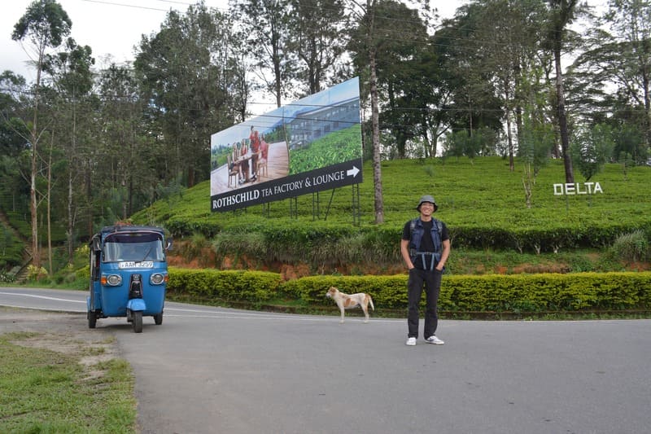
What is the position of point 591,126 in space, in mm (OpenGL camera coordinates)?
(23078, 7846, -51844)

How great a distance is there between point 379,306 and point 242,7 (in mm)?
41028

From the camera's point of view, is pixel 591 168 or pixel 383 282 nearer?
pixel 383 282

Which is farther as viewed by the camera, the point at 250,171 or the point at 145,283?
the point at 250,171

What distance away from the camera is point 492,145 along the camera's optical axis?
175ft

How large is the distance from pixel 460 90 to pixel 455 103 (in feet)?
9.34

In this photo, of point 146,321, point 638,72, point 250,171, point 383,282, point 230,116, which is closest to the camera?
point 146,321

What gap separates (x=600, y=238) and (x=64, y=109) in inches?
1672

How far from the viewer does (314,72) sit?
1957 inches

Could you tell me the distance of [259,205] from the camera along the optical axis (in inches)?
1395

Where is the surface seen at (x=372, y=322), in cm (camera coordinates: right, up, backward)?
(99, -224, -1262)

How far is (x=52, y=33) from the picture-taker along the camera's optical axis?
4503cm

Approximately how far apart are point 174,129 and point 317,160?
35.8 m

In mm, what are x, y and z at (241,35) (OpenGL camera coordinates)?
(-7399, 15943, -52438)

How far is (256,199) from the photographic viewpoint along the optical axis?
2906 centimetres

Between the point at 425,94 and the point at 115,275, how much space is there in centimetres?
4939

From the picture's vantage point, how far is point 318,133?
25.5 metres

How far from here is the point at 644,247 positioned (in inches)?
715

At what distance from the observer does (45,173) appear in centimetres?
5603

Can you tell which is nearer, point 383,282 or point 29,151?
point 383,282

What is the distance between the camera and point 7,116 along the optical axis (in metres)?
69.5

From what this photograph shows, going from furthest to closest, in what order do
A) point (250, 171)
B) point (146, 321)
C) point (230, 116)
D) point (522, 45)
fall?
1. point (230, 116)
2. point (522, 45)
3. point (250, 171)
4. point (146, 321)

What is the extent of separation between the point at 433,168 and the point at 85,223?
33.3 m
